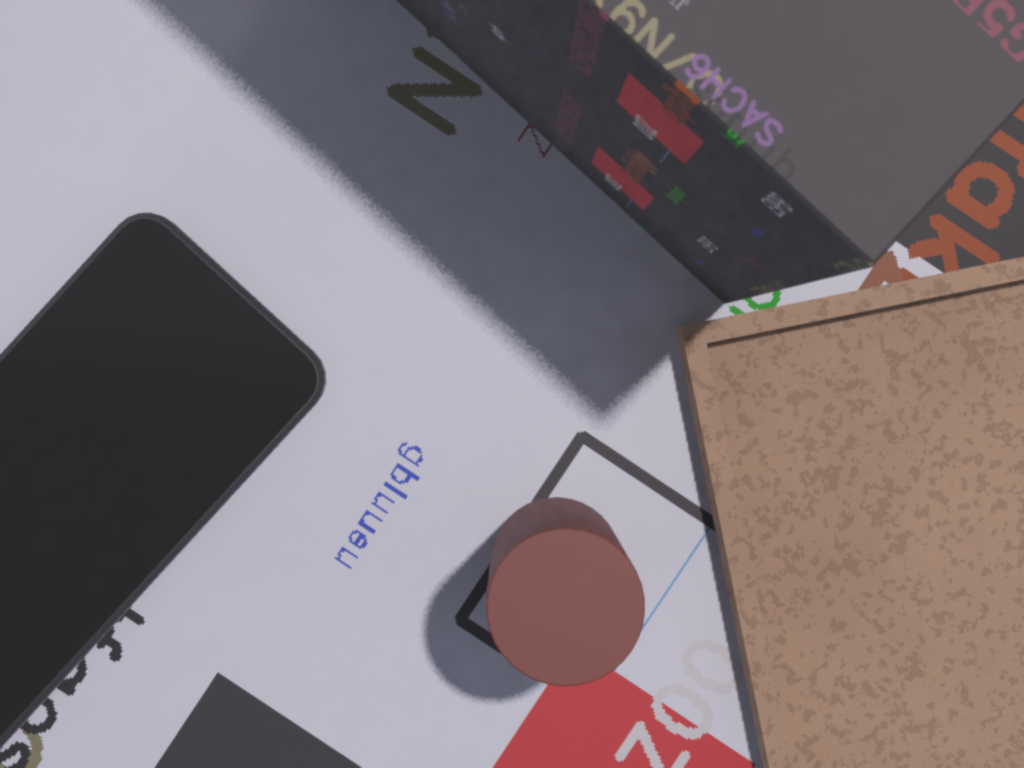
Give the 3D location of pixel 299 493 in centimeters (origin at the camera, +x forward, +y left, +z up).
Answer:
(49.6, 6.3, -3.2)

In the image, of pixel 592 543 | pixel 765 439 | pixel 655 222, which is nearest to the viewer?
pixel 592 543

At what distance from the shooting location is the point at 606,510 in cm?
49.6

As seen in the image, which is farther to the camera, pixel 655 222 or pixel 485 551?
pixel 485 551

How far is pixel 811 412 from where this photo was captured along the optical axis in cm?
49.3

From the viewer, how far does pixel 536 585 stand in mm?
407

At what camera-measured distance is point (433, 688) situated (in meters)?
0.497

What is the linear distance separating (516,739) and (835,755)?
0.308 ft

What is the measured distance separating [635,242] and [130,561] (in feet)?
0.572

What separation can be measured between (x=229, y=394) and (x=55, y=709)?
0.108 meters

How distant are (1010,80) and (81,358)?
0.292 meters

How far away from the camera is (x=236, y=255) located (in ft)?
1.624

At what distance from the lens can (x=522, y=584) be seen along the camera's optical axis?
407 millimetres

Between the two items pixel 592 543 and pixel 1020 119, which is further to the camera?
pixel 1020 119

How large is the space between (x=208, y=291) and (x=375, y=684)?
0.125 m

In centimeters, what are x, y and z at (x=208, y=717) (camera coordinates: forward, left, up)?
(49.7, 9.0, -9.9)

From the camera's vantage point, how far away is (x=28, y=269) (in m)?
0.495

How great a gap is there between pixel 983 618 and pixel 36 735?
281mm

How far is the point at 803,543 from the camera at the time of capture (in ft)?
1.618

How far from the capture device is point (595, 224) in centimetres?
49.5

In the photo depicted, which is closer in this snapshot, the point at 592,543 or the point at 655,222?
the point at 592,543

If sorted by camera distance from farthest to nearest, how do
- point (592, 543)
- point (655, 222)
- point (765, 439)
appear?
point (765, 439)
point (655, 222)
point (592, 543)

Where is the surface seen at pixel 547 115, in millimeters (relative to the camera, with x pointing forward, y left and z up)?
(449, -9, 72)
